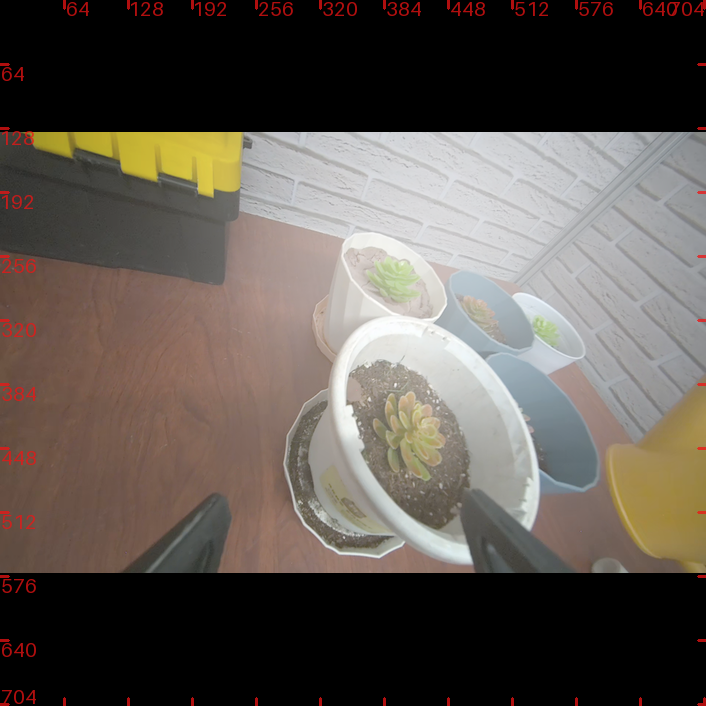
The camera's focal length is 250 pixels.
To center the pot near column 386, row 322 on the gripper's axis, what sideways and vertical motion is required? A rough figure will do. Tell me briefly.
You'd go 3 centimeters right and 2 centimeters up.
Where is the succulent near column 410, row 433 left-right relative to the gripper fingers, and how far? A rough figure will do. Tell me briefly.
It comes to 5 centimeters right.
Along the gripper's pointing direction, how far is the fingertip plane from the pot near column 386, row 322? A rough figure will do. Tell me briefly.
13 centimeters.
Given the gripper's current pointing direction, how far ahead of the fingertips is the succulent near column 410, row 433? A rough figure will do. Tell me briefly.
The succulent near column 410, row 433: 8 centimeters.
